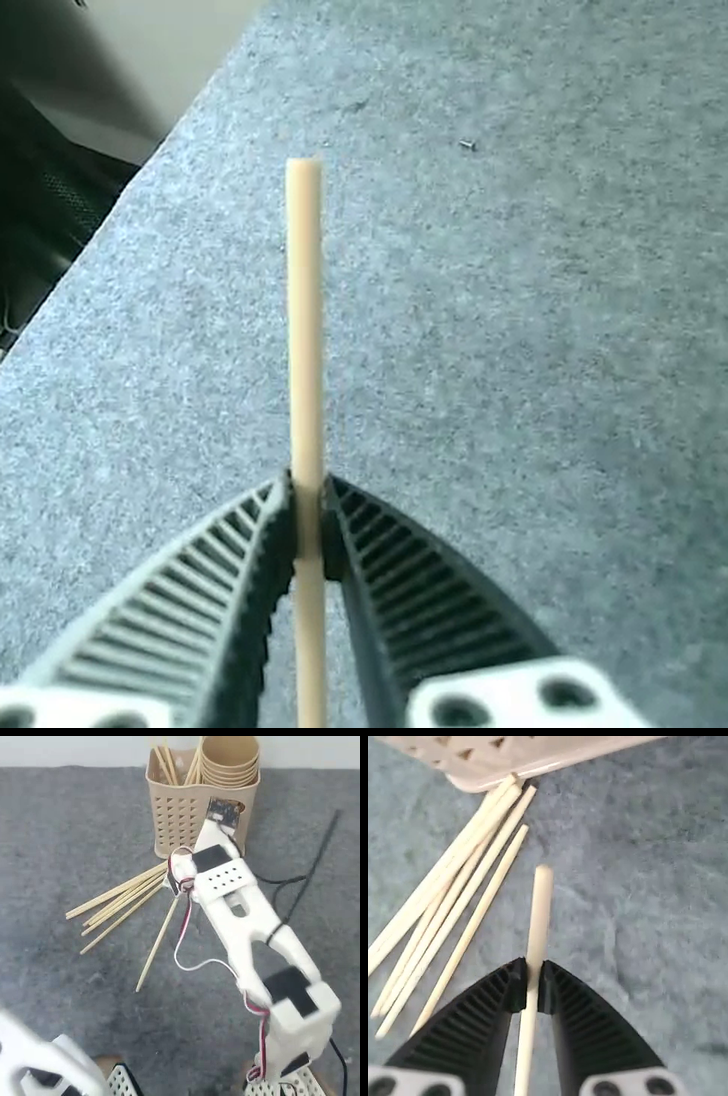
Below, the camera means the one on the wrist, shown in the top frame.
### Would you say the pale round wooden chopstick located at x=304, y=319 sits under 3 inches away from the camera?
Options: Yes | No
No

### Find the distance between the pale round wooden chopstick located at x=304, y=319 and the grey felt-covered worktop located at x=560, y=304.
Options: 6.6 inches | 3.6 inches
6.6 inches

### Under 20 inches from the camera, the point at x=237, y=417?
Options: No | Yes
Yes

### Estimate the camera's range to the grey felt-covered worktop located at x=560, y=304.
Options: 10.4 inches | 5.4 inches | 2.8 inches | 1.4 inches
10.4 inches

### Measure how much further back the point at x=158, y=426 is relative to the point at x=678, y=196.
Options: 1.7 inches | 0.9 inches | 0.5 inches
1.7 inches

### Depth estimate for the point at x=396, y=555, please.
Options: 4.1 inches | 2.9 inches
4.1 inches

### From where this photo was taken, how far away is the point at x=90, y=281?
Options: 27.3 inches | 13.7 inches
13.7 inches

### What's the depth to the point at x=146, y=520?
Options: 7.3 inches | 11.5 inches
11.5 inches

